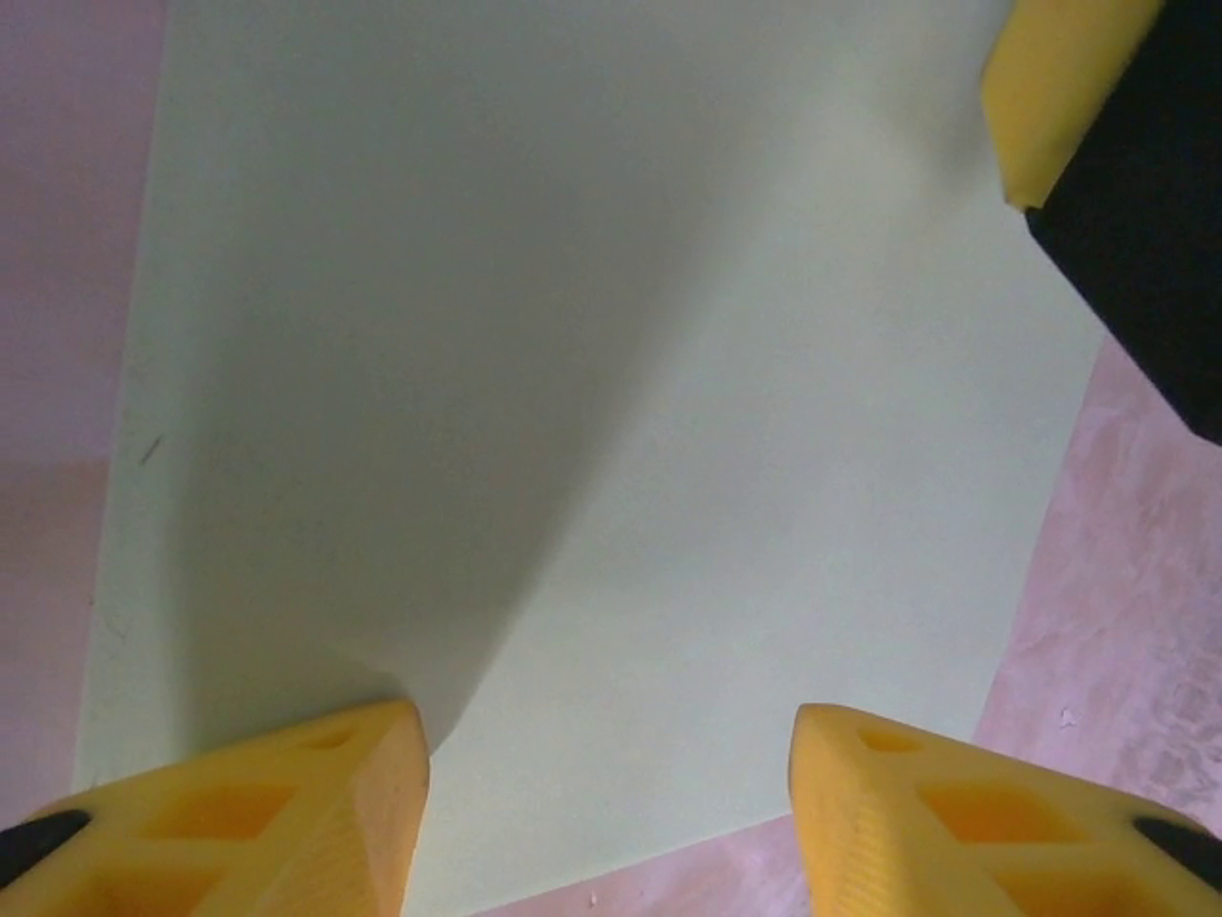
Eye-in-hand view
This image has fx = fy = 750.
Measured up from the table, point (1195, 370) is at 49 mm.
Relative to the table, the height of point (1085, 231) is 35 mm.
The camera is 78 mm above the table.
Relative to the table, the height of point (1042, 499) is 0 mm.
